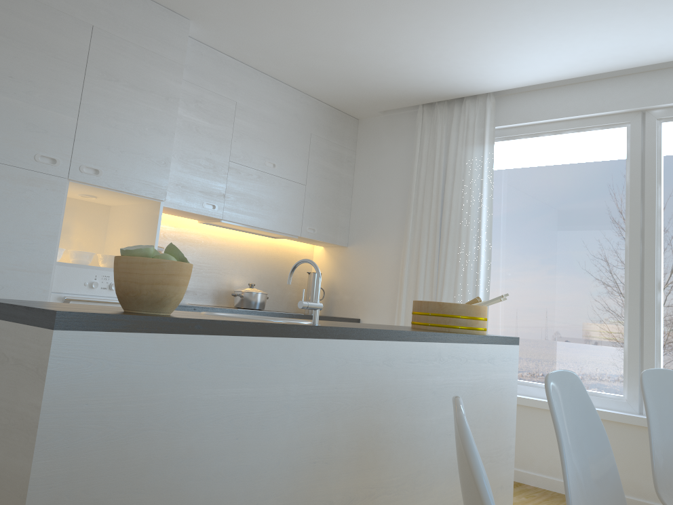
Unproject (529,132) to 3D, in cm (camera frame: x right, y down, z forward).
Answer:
(141, -88, 434)

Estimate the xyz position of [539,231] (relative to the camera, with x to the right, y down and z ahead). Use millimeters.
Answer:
(1434, -147, 4246)

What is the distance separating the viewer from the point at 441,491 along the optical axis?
2492mm

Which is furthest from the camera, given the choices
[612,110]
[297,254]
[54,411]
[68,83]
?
[297,254]

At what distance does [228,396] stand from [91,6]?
252 centimetres

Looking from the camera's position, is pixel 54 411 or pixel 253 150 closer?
pixel 54 411

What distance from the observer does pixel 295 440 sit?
1824 millimetres

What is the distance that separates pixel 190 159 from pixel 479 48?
1992mm

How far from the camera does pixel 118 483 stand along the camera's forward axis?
1.38 metres

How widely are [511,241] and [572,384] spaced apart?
2.82m

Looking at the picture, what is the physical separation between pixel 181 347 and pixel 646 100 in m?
3.52

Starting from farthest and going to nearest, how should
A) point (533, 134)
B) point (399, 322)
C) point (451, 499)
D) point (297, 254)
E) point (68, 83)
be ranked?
point (297, 254)
point (399, 322)
point (533, 134)
point (68, 83)
point (451, 499)

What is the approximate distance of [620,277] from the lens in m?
3.87

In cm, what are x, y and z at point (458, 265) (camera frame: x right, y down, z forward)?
(89, 9, 440)

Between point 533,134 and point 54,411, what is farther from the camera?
point 533,134

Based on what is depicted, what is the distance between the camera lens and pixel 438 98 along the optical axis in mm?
4619

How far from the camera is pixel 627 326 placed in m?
3.80

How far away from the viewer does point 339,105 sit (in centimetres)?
499

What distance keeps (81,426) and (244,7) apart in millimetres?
2796

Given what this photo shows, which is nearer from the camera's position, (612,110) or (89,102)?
(89,102)

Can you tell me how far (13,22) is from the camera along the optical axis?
9.41 feet

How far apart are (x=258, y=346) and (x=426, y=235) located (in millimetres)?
3102

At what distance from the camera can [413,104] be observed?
4821mm
